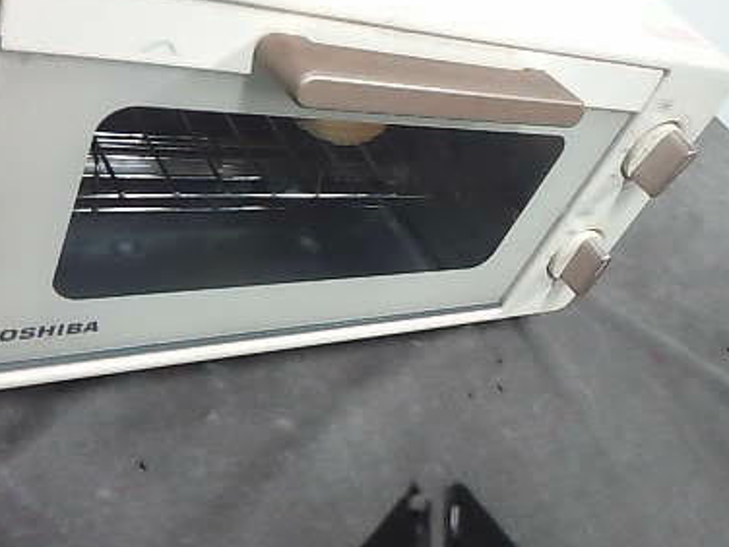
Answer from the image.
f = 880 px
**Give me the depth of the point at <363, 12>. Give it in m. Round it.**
Estimated at 0.29 m.

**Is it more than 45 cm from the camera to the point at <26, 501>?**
No.

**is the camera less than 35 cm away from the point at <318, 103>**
Yes.

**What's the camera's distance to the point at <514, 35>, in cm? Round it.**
Roughly 33 cm from the viewpoint.

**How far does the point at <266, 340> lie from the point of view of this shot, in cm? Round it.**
Roughly 41 cm from the viewpoint.

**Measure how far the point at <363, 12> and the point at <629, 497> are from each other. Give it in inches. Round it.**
Estimated: 13 in.

